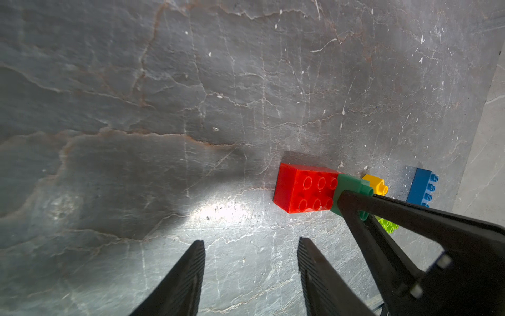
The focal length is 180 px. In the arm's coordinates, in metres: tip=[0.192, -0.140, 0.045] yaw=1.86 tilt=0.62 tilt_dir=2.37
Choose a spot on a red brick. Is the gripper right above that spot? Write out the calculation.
Red brick: at (303, 188)
Going straight down, the gripper lands at: (224, 220)
Gap right in the image ≈ 0.056 m
Gap up in the image ≈ 0.017 m
Image right, in the arm's axes = (cos(yaw), sin(yaw)) = (cos(1.86), sin(1.86)) = (-0.285, 0.958)
Image up, in the arm's axes = (-sin(yaw), cos(yaw)) = (-0.958, -0.285)
Move = gap right * image right + gap up * image up = 0.056 * (-0.285, 0.958) + 0.017 * (-0.958, -0.285) = (-0.032, 0.049) m
Goal = tip + move = (0.192, -0.140) + (-0.032, 0.049) = (0.160, -0.091) m
Length of the move = sqrt((-0.032)^2 + 0.049^2) = 0.059 m
Lined up (within 0.02 m)? 0.059 >= 0.02, so no
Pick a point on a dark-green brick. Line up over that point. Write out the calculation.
Dark-green brick: at (351, 185)
Going straight down, the gripper lands at: (224, 220)
Gap right in the image ≈ 0.096 m
Gap up in the image ≈ 0.016 m
Image right, in the arm's axes = (cos(yaw), sin(yaw)) = (cos(1.86), sin(1.86)) = (-0.285, 0.958)
Image up, in the arm's axes = (-sin(yaw), cos(yaw)) = (-0.958, -0.285)
Move = gap right * image right + gap up * image up = 0.096 * (-0.285, 0.958) + 0.016 * (-0.958, -0.285) = (-0.043, 0.087) m
Goal = tip + move = (0.192, -0.140) + (-0.043, 0.087) = (0.149, -0.053) m
Length of the move = sqrt((-0.043)^2 + 0.087^2) = 0.097 m
Lined up to begin with (within 0.02 m)? 0.097 >= 0.02, so no
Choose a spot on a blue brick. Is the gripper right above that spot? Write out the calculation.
Blue brick: at (420, 188)
Going straight down, the gripper lands at: (224, 220)
Gap right in the image ≈ 0.347 m
Gap up in the image ≈ -0.044 m, after correcting for the viewing angle (in raw pixels, the point is above the landing spot)
Image right, in the arm's axes = (cos(yaw), sin(yaw)) = (cos(1.86), sin(1.86)) = (-0.285, 0.958)
Image up, in the arm's axes = (-sin(yaw), cos(yaw)) = (-0.958, -0.285)
Move = gap right * image right + gap up * image up = 0.347 * (-0.285, 0.958) + (-0.044) * (-0.958, -0.285) = (-0.057, 0.345) m
Goal = tip + move = (0.192, -0.140) + (-0.057, 0.345) = (0.135, 0.205) m
Length of the move = sqrt((-0.057)^2 + 0.345^2) = 0.350 m
Lined up (within 0.02 m)? 0.350 >= 0.02, so no
